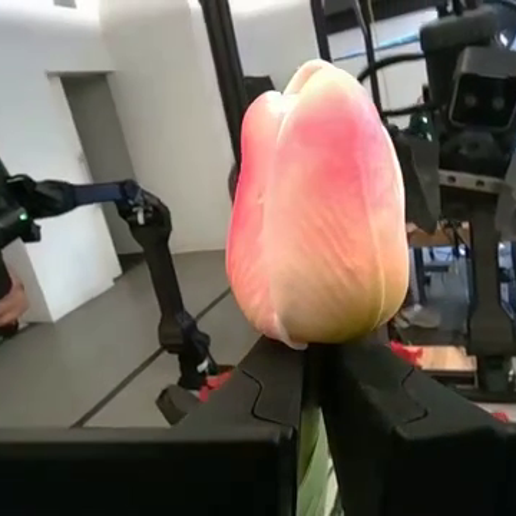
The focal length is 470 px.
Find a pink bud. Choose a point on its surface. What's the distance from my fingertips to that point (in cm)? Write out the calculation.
Where the fingertips would meet: at (321, 335), depth ≈ 10.9 cm
Pink bud: at (318, 204), depth ≈ 7.5 cm
Ahead = object depth − fingertip depth = 7.5 − 10.9 = -3.4 cm
Right of the fingertips ≈ -0.4 cm
Down from the fingertips ≈ -2.7 cm
Total distance = √(ahead² + right² + down²) = √((-3.4)² + (-0.4)² + (-2.7)²) = 4.4 cm
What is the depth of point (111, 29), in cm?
431.0
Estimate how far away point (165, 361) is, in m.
3.076
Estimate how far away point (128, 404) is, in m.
2.682
